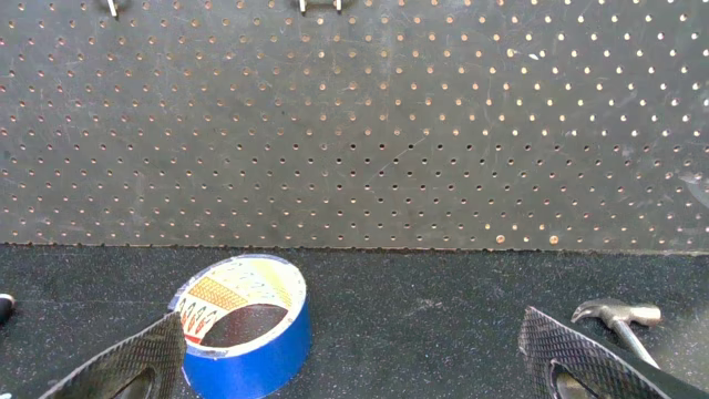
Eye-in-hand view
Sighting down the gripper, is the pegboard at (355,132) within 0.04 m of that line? Yes.
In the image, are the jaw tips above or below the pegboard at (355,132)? Below.
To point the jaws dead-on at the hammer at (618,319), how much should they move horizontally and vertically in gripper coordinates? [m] Right: 0.195 m and down: 0.129 m.
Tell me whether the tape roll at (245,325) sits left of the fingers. Yes.
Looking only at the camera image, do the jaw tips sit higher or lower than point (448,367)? Higher.
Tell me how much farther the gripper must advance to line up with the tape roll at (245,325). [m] 0.130 m.
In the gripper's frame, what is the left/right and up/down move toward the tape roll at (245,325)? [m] Left: 0.087 m and down: 0.146 m.
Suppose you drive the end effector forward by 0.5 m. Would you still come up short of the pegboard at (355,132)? No.
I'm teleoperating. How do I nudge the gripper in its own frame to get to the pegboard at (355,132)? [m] Left: 0.003 m, down: 0.023 m and forward: 0.236 m.
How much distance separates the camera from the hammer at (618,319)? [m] 0.268 m.
